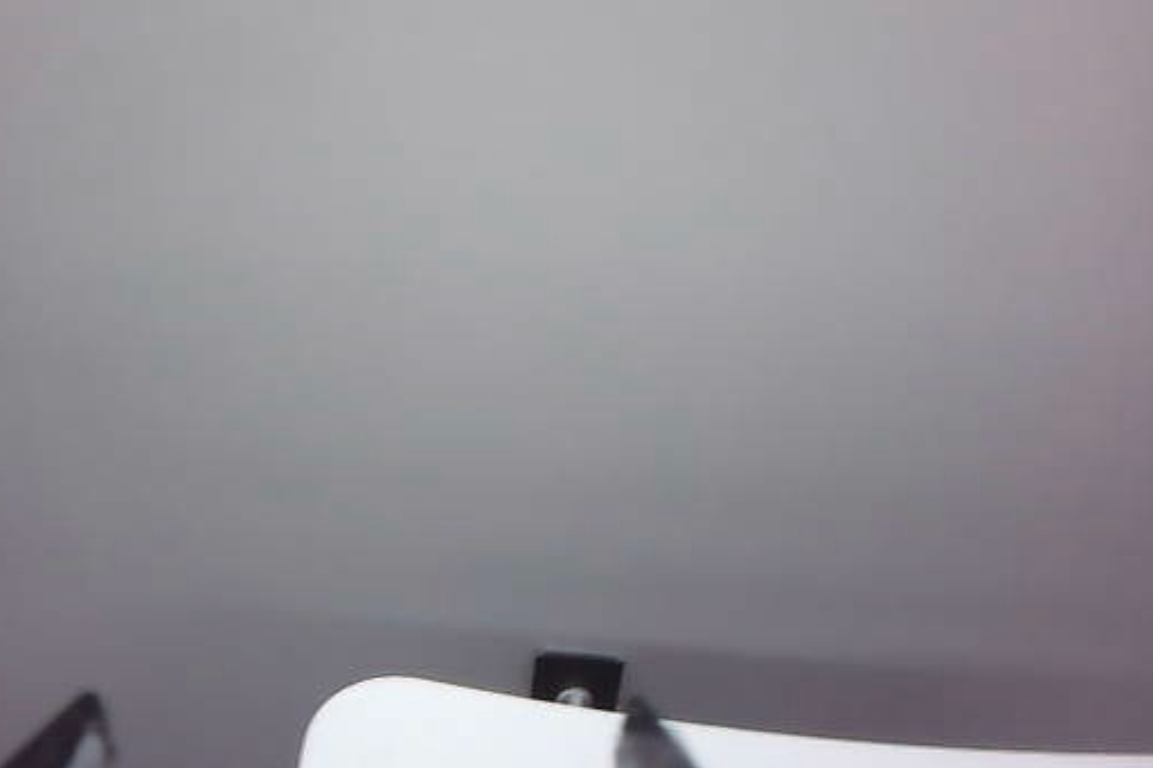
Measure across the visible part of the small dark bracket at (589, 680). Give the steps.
Actual size ≈ 8.8 cm
Opposite edges: (533, 672), (620, 685)
Apparent size = √((620 - 533)² + (685 - 672)²) = 88 px
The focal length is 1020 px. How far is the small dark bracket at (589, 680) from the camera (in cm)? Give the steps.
Depth = focal length · actual size / apparent size = 1020 · 8.8 / 88 = 102.0 cm
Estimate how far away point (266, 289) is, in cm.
84.5
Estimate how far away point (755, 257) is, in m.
0.81
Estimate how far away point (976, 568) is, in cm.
94.2
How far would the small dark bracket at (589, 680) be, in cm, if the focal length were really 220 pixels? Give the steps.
Depth = focal length · actual size / apparent size = 220 · 8.8 / 88 = 22.0 cm
